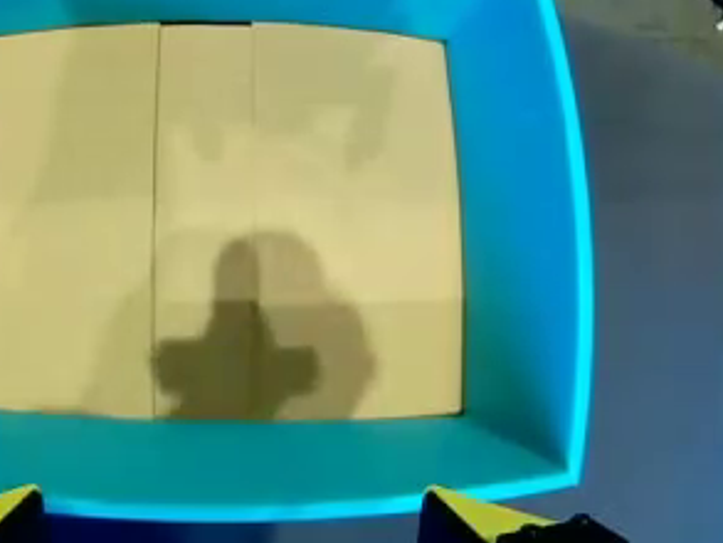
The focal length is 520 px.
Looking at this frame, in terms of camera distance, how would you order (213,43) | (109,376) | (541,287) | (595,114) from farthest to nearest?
(595,114) > (213,43) > (109,376) > (541,287)

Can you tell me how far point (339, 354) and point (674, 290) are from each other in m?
0.329

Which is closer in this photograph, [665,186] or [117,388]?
[117,388]

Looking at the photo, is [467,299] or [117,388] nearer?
[117,388]

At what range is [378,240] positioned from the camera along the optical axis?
0.353 metres

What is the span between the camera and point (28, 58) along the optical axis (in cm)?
29.8

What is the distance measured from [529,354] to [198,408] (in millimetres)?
207

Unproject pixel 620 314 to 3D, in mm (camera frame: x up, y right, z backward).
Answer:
(-33, 226, -410)

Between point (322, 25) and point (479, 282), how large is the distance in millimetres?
211

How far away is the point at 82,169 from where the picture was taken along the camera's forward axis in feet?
1.007

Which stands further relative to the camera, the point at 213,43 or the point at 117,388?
the point at 213,43

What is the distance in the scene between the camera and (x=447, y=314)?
1.189 ft

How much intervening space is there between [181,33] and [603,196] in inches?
14.00

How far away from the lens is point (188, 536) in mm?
316

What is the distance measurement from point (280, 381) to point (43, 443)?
0.154 m

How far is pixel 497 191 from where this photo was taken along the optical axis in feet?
1.048

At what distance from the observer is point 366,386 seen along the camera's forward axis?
0.345 meters

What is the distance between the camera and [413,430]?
0.318 meters

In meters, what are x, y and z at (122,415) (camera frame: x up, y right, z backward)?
(-0.095, -0.153, -0.306)

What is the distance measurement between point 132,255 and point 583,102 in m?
0.385

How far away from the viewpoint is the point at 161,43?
32.3 centimetres

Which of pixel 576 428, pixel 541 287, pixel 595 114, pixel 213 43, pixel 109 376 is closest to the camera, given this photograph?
pixel 576 428

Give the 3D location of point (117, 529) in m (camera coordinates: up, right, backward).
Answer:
(-0.182, -0.163, -0.303)
